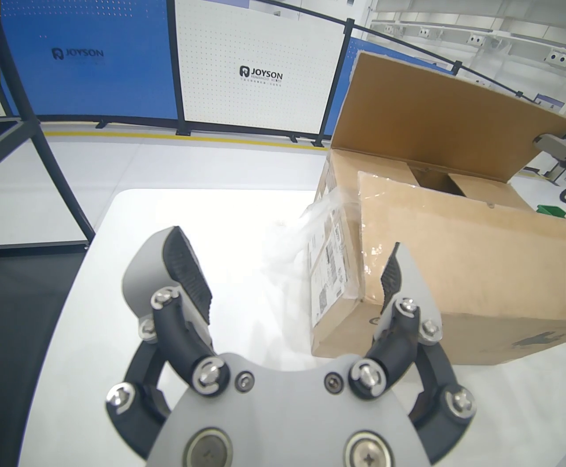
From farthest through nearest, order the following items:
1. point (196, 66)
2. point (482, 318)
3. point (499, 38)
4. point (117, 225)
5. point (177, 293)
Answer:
point (499, 38)
point (196, 66)
point (117, 225)
point (482, 318)
point (177, 293)

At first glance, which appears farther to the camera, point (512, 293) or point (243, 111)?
point (243, 111)

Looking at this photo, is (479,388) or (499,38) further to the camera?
(499,38)

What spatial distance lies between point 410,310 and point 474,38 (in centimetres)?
626.4

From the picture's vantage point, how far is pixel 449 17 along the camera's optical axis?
11.531 feet

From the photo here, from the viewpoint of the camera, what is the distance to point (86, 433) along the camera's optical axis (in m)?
0.176

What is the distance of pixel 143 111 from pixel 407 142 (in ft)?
7.989

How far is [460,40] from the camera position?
3.635 meters

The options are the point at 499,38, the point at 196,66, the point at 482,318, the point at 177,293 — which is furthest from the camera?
the point at 499,38

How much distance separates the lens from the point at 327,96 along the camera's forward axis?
2.185 meters

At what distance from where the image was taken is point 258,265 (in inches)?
13.88

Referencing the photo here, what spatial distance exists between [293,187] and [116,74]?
1.777 metres

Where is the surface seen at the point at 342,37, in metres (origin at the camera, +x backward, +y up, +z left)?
(-1.843, 1.802, -0.488)

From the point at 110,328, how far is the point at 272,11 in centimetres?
237.1

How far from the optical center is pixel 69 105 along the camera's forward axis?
170.2 cm

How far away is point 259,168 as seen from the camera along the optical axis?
190.2 centimetres

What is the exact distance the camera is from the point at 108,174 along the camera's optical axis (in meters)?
1.450

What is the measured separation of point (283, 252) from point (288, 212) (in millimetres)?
116

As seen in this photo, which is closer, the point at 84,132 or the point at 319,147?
the point at 84,132

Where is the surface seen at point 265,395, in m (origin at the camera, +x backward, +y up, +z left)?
(-0.054, -0.043, 0.006)

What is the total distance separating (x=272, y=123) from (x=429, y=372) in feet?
8.304

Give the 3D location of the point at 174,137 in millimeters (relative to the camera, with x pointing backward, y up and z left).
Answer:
(-2035, 945, 1132)

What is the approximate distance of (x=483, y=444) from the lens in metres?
0.216
